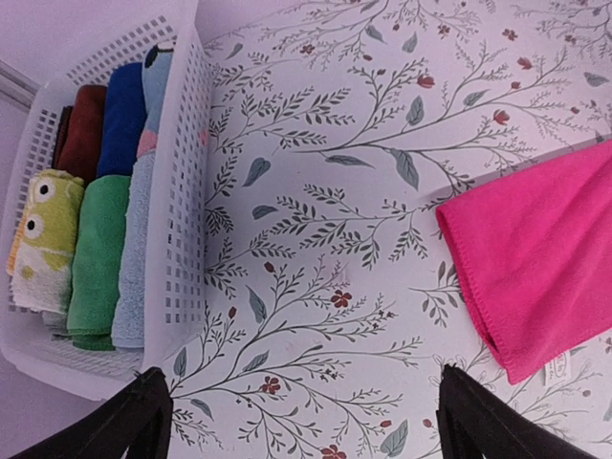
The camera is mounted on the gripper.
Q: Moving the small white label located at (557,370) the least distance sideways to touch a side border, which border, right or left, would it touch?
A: Right
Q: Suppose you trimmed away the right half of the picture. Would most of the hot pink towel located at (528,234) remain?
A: No
